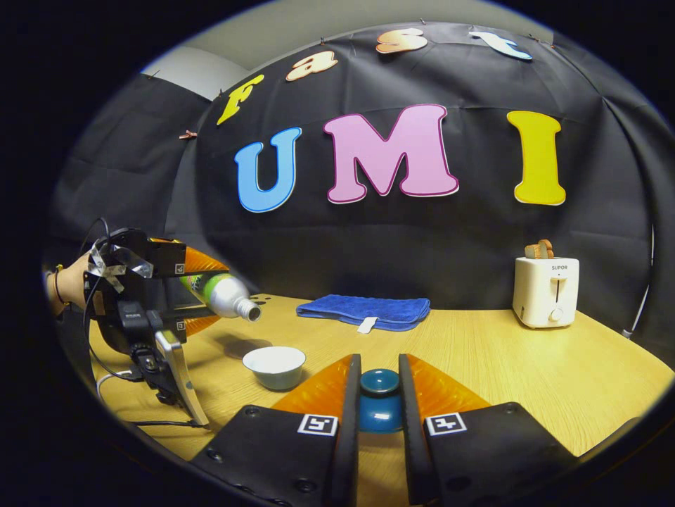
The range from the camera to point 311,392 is 3.6 inches.
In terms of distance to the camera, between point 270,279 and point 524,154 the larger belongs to point 270,279.
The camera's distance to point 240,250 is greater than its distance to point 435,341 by 22.0 inches.
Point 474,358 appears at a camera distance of 10.5 inches.
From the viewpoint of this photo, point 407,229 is 22.7 inches away.
